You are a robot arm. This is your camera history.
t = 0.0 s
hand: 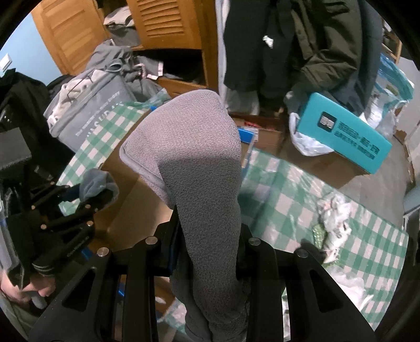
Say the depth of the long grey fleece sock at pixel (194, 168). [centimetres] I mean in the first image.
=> 8.0 centimetres
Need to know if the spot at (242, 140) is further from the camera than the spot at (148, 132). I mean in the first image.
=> yes
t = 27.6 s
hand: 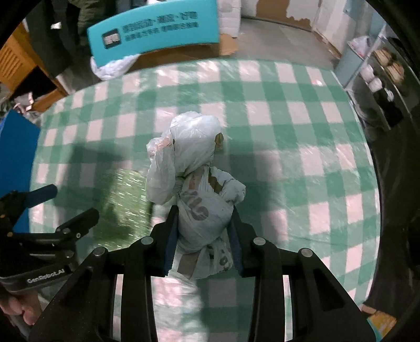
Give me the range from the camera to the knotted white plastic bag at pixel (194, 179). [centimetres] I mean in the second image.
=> 11.3 centimetres
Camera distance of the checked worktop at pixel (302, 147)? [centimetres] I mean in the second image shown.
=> 17.4 centimetres
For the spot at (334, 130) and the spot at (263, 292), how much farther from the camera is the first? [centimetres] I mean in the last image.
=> 12.2 centimetres
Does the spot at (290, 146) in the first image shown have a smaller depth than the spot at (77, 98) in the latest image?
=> no
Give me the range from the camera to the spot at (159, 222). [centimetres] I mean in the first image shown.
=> 30.5 centimetres
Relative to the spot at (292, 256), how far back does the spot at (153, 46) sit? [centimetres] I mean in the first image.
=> 55.3 centimetres
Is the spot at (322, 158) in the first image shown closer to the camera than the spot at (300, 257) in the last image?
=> no
